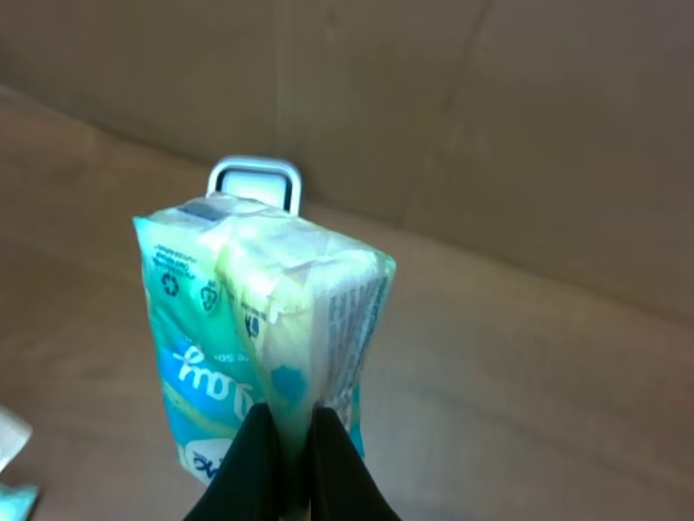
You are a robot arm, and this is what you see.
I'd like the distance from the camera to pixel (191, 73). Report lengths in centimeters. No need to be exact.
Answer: That's 44cm.
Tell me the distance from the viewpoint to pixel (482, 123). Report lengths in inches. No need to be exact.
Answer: The depth is 15in.
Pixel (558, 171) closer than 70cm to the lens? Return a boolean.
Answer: true
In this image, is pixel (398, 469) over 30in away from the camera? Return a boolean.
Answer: false
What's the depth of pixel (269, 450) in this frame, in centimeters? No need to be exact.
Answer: It's 7cm away.
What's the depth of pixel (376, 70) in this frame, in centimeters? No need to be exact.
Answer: It's about 36cm away.
